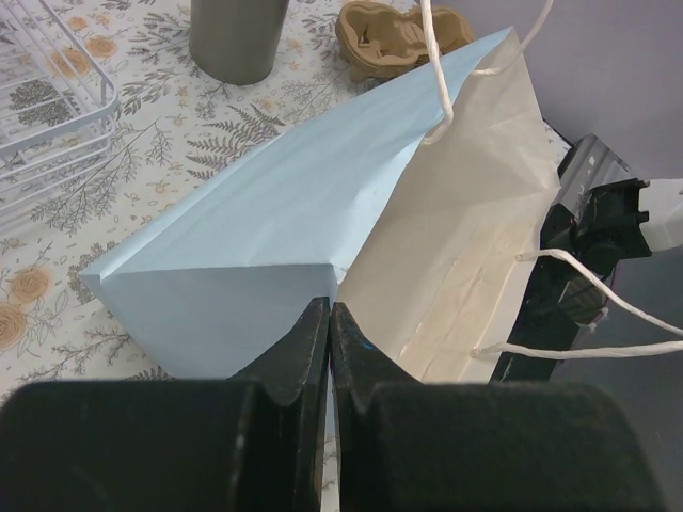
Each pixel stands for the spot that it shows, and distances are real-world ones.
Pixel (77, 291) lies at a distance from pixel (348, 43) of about 16.4 inches.
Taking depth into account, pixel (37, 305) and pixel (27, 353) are 1.6 inches apart.
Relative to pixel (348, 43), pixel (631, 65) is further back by 3.6 inches.
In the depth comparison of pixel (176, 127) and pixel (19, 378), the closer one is pixel (19, 378).
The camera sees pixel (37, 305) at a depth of 14.3 inches.
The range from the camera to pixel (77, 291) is 14.8 inches.
